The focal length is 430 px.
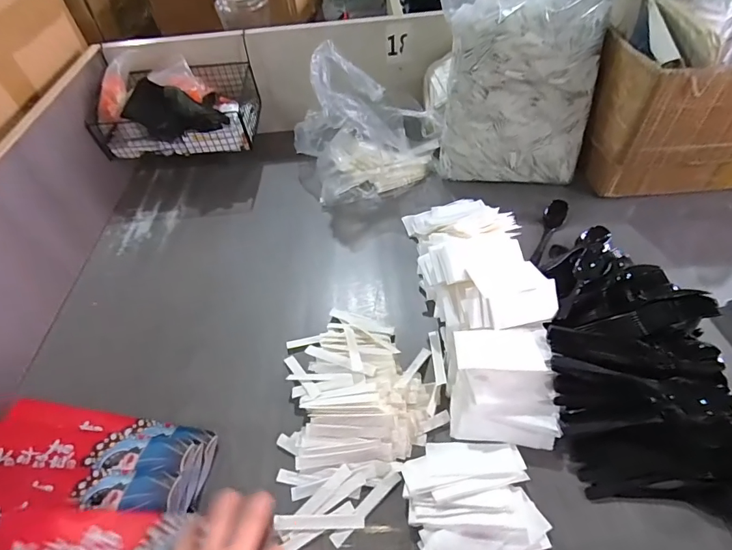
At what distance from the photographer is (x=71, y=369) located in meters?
0.572

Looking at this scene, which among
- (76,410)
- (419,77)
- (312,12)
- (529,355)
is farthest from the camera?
(312,12)

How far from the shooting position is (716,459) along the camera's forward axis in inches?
16.88

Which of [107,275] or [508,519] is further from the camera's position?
[107,275]

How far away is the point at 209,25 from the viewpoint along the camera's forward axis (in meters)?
0.984

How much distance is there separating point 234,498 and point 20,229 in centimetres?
48.7

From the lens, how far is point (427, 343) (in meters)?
0.555

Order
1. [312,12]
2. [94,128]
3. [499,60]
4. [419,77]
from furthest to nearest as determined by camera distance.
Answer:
1. [312,12]
2. [419,77]
3. [94,128]
4. [499,60]

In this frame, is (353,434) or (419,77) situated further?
(419,77)

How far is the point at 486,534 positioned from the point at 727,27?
0.700m

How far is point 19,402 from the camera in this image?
0.540 meters

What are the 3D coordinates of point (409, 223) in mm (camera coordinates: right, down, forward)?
(71, -83, 692)

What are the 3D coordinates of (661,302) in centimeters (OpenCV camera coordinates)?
(31.9, 3.0, 45.8)

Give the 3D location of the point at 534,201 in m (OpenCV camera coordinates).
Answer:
(0.283, -0.123, 0.715)

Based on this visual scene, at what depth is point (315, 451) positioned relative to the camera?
18.35 inches

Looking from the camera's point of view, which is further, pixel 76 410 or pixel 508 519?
pixel 76 410

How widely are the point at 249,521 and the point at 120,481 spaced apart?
0.182 meters

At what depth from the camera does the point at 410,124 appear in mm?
810

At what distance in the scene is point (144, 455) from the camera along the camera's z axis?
44.6cm

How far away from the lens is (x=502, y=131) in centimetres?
69.9

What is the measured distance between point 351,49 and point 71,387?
720 millimetres

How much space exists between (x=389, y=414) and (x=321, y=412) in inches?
2.97

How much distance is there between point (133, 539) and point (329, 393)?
220 mm
